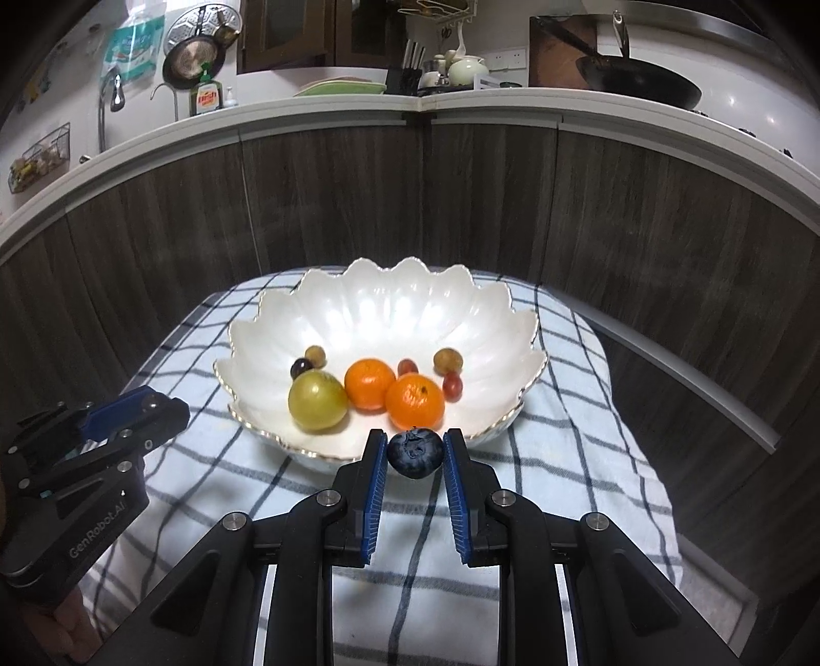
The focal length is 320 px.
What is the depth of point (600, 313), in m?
0.502
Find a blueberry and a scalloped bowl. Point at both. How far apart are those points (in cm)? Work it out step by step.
Blueberry: pixel (415, 454), depth: about 11.3 cm
Scalloped bowl: pixel (390, 308), depth: about 37.3 cm
Gap across the image: about 9.6 cm
Depth gap = 37.3 - 11.3 = 26.0 cm
Distance = sqrt(gap across the image^2 + depth gap^2) = sqrt(9.6^2 + 26.0^2) = 27.7 cm
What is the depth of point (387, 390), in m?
0.251
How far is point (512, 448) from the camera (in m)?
0.235
